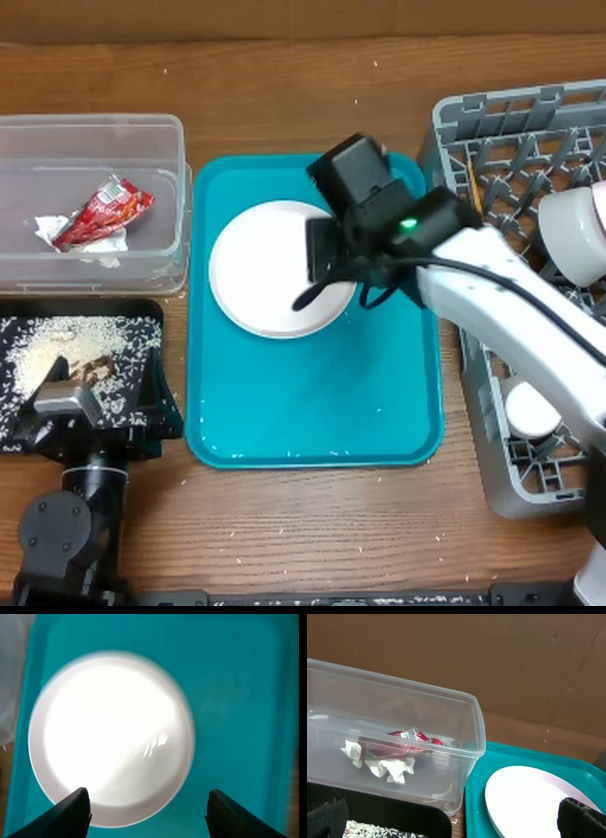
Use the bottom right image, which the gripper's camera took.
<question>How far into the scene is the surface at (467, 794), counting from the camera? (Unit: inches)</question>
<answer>about 12.7 inches</answer>
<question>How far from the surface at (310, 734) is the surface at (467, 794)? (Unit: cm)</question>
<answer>about 21.6 centimetres</answer>
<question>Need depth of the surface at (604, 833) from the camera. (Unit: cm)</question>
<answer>about 6.8 centimetres</answer>
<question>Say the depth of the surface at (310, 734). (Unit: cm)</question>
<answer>about 24.9 centimetres</answer>
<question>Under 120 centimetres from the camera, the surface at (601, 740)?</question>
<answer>yes</answer>
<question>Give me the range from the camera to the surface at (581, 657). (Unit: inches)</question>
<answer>about 21.9 inches</answer>
